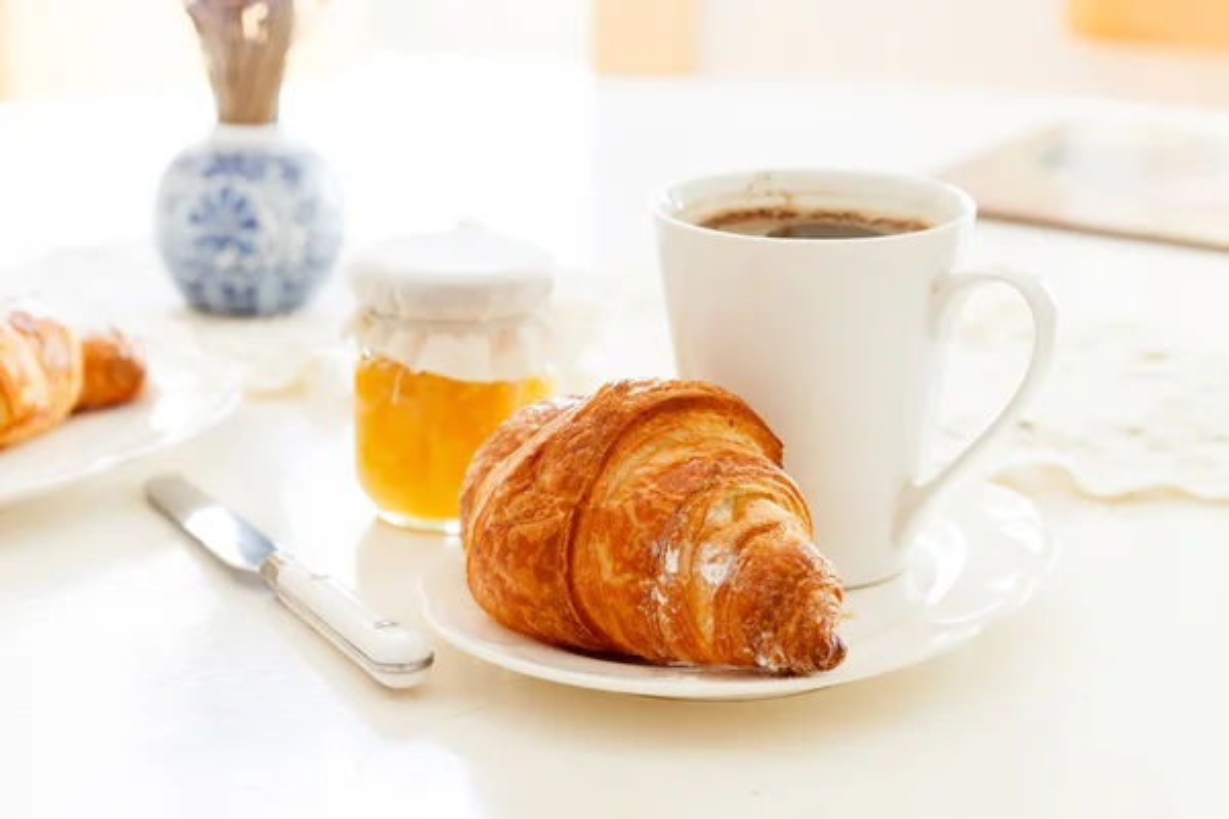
The estimated length of the white plate at (x=875, y=631) is 6.8 inches.
The white plate at (x=875, y=631) and the jar lid cloth cover at (x=457, y=304) sit about 7.0 inches from each other.
At full length, the glass jam jar at (x=443, y=361) measures close to 3.8 inches.
The width across the jar lid cloth cover at (x=457, y=304) works out to 2.6 inches.
The real-world width of the glass jam jar at (x=443, y=361) is close to 2.6 inches.
